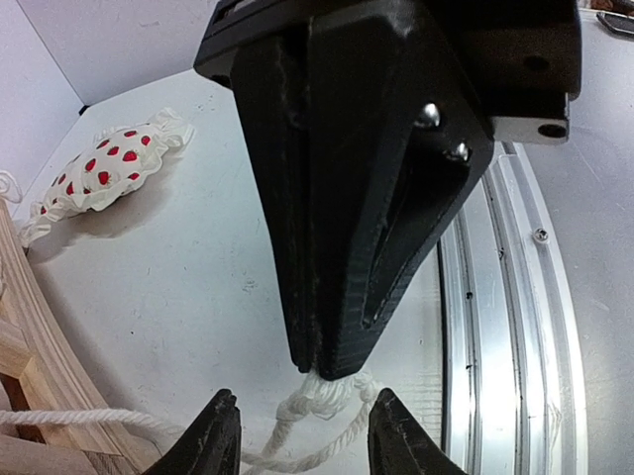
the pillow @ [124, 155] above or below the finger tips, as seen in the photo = above
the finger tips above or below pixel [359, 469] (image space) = above
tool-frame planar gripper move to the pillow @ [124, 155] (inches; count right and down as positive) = [-8, -1]
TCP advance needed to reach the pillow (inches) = 11
